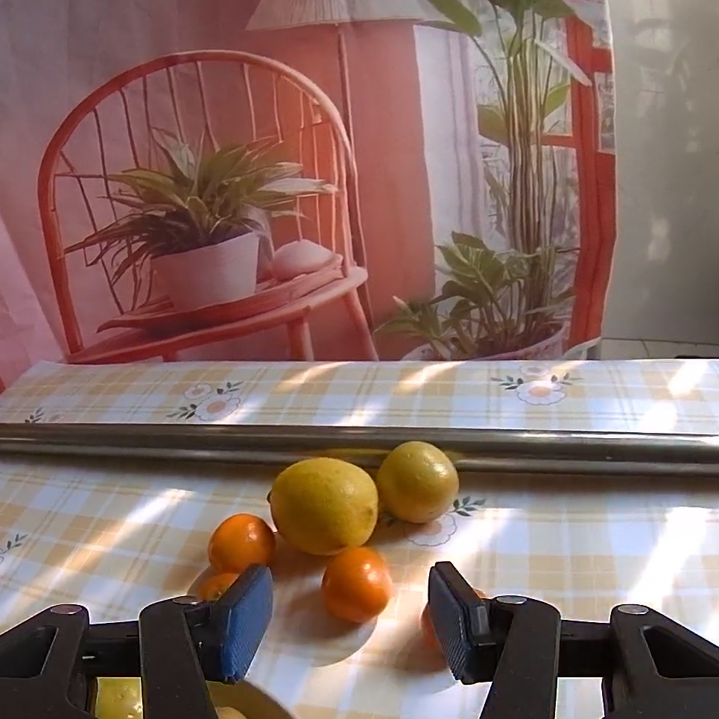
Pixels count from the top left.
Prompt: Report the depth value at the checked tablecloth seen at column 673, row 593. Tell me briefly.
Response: Maybe 260 millimetres.

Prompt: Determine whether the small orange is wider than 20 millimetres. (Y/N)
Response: Y

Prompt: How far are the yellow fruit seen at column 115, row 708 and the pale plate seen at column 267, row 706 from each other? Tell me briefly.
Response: Looks like 67 millimetres.

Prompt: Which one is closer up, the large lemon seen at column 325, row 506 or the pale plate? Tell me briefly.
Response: Should be the pale plate.

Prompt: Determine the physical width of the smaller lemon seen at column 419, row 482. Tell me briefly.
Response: The smaller lemon seen at column 419, row 482: about 47 millimetres.

